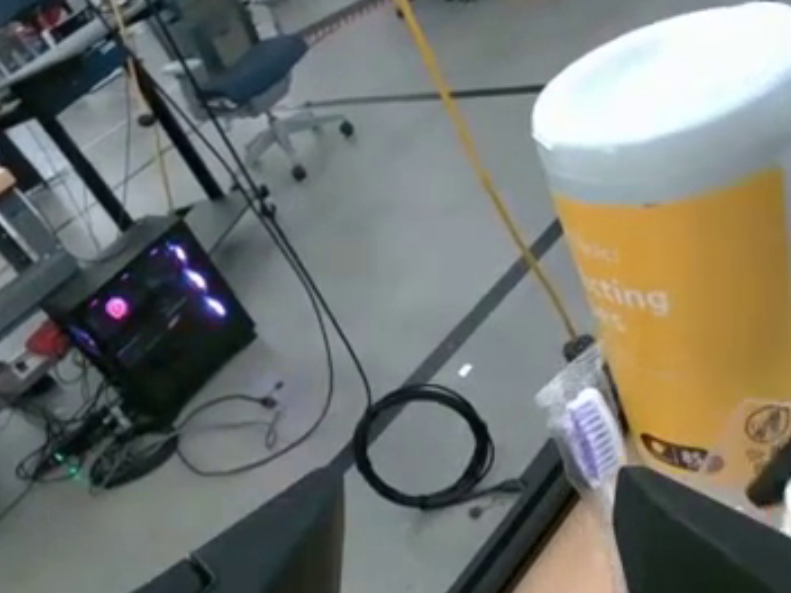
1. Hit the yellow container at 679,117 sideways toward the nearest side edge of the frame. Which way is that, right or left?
right
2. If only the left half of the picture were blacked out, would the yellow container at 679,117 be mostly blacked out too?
no
